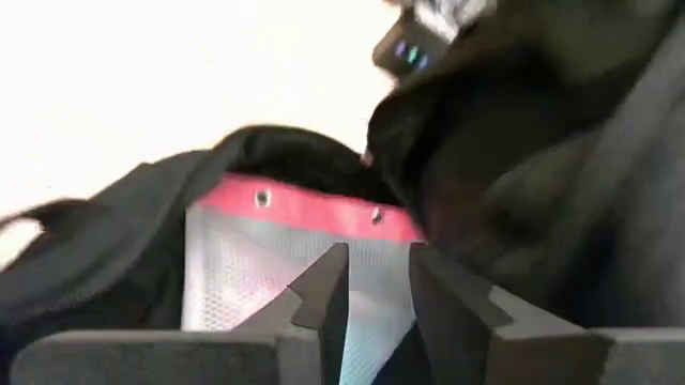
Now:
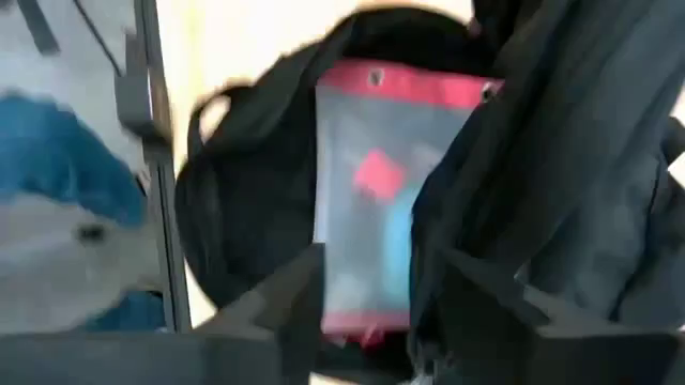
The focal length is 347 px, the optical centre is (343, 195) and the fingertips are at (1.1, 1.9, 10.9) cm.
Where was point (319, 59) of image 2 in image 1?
[202, 171]
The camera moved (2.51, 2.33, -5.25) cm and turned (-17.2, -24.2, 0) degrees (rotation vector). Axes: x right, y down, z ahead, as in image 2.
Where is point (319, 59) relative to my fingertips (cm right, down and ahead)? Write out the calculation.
In image 1: (202, 171)
Lens distortion: small
With the camera's turn undone = (202, 171) rotated by (17.2, 24.2, 0) degrees = (353, 65)
Disparity in x = 353 - 319 = 34 px
Pixels from centre = 353 - 343 = 10 px
Depth = (focal length * move right - pixels from centre * move ahead) / disparity = (347 * 2.51 - 10 * (-5.25)) / 34 = (870.97 - (-52.5)) / 34 = 923.47 / 34 = 27.2 cm
Right of the camera = (x - centre x) * depth / focal length = (319 - 343) * 27.2 / 347 = -1.9 cm
Down from the camera = (y - centre y) * depth / focal length = (59 - 195) * 27.2 / 347 = -10.7 cm
From the fingertips = (right, down, depth) - fingertips = (-1.9, -10.7, 27.2) - (1.1, 1.9, 10.9) = (-3.0, -12.6, 16.3) cm
Would closing now pinch that exact spot? no
